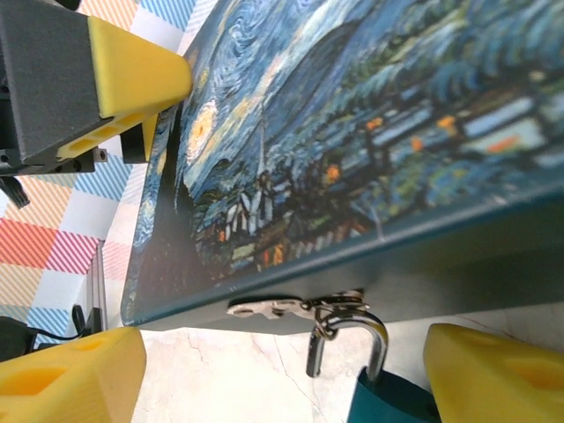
Farther one, the painted tin at pixel (370,132) or the padlock at pixel (388,404)?

The padlock.

Farther one, the hasp at pixel (282,308) or the surface at (416,379)?

The surface at (416,379).

Farther one, the surface at (172,107) or the surface at (518,346)?

The surface at (172,107).

Farther one, the surface at (50,367) or the surface at (199,402)?

The surface at (199,402).

Farther one, the surface at (461,400) or the surface at (397,233)?

The surface at (461,400).

